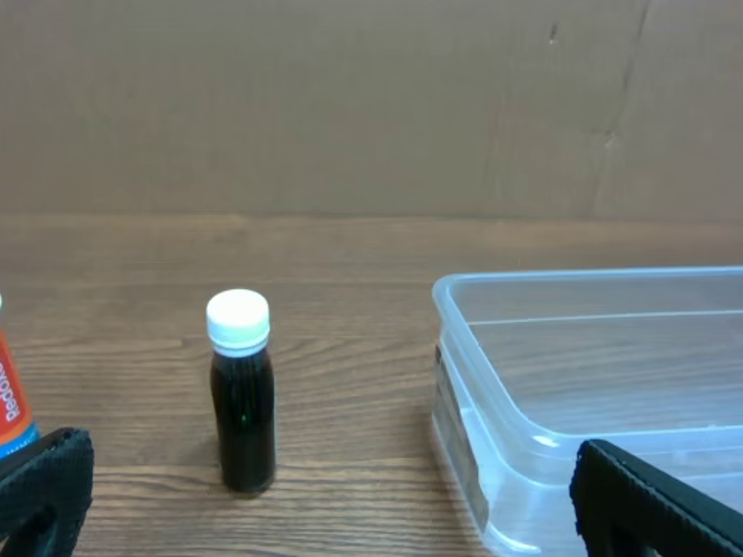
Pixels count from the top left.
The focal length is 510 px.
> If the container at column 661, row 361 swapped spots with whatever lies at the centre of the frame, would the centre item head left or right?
Right
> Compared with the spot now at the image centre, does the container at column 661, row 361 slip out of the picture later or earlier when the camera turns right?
Later
